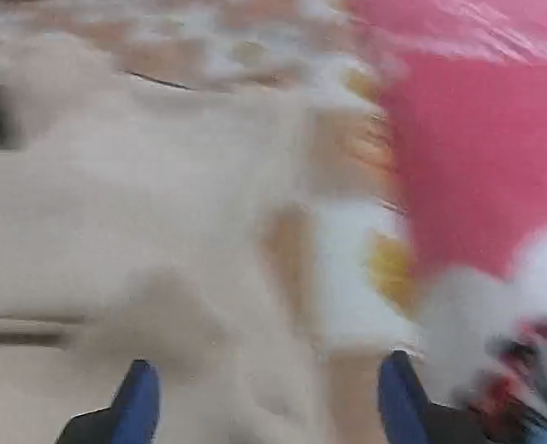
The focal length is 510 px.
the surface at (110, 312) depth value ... 9.1 inches
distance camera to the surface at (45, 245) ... 11.1 inches
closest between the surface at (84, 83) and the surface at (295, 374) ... the surface at (295, 374)
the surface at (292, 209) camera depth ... 11.4 inches
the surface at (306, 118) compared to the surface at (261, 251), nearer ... the surface at (261, 251)
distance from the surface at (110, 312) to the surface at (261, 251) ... 3.1 inches
